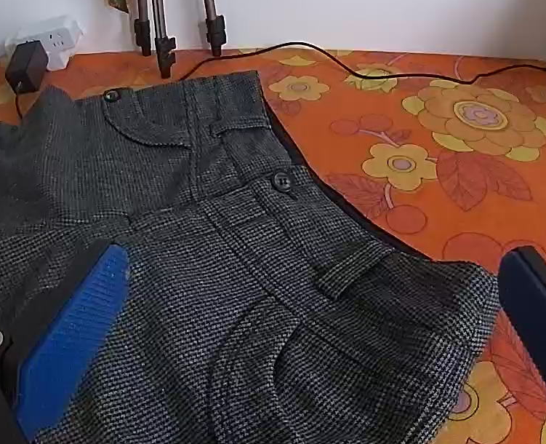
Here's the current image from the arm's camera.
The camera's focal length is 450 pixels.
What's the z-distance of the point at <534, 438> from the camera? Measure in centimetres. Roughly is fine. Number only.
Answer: 20
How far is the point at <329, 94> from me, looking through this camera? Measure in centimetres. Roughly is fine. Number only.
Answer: 48
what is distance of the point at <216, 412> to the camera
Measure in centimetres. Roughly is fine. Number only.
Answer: 20
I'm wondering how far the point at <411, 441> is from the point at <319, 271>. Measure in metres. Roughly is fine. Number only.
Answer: 0.13
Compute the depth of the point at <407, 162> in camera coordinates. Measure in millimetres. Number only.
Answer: 384
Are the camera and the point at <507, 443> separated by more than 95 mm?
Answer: yes
